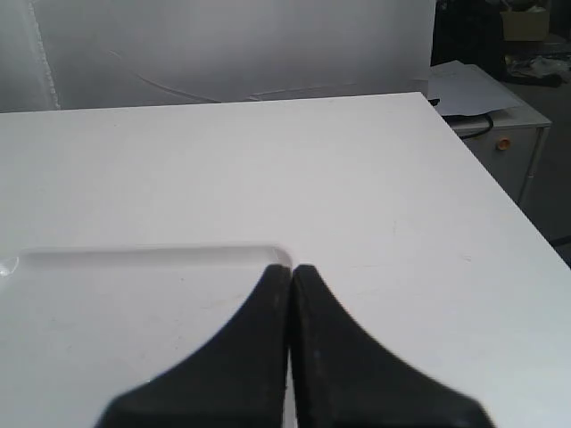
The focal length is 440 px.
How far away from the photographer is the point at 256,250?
0.40 meters

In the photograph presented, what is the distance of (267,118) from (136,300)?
1.210 ft

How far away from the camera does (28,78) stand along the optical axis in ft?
2.42

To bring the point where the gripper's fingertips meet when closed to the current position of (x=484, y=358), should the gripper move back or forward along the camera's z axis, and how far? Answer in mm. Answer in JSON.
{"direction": "forward", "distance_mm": 185}

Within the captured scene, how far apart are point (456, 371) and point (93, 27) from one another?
721 mm

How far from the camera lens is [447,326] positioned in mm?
328

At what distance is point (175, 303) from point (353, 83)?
579 millimetres

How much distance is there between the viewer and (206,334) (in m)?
0.33

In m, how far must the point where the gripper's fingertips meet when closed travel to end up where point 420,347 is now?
0.23

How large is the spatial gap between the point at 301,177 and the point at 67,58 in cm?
50.0

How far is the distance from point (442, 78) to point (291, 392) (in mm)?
1060

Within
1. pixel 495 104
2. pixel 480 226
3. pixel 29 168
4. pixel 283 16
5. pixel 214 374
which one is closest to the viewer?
pixel 214 374

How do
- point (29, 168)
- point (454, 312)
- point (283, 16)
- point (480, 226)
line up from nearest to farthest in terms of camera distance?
point (454, 312) → point (480, 226) → point (29, 168) → point (283, 16)

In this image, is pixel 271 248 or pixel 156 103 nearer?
pixel 271 248

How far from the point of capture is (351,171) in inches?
20.35

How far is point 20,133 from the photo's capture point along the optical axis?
62.5 cm

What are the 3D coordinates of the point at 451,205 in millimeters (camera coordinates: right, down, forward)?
(172, 9, 455)

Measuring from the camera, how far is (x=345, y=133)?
1.978 feet

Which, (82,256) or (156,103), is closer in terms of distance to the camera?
(82,256)

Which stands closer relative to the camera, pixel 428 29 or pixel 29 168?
pixel 29 168

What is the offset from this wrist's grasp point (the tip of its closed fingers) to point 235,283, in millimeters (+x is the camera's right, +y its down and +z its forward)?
(-42, 40, 250)

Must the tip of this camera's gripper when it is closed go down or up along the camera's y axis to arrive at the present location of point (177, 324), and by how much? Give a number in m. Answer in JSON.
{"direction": "down", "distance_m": 0.063}

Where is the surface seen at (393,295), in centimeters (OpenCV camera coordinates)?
(8.8, 7.9, 35.4)

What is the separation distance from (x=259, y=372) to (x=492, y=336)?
0.31 metres

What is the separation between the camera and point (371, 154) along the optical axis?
549 mm

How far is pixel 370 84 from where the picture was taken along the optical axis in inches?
31.79

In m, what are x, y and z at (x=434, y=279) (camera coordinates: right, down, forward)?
(0.124, 0.069, 0.368)
